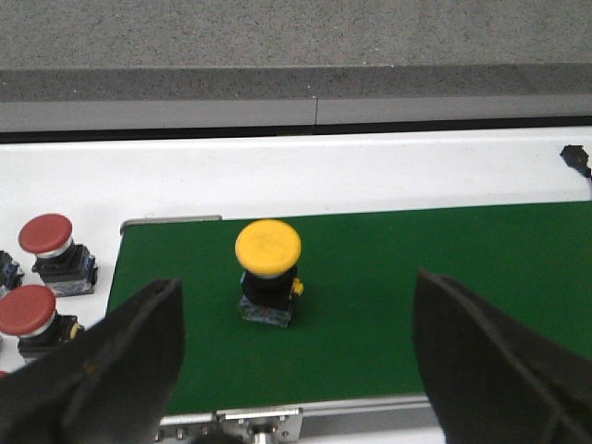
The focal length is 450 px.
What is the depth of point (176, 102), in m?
0.499
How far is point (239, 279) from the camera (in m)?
0.330
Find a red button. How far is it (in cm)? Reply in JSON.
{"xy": [28, 307], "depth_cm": 30.3}
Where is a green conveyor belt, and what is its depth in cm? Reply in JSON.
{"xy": [523, 254], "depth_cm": 35.0}
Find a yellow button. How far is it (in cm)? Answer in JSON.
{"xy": [268, 247], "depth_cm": 25.9}
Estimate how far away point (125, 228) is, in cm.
35.8
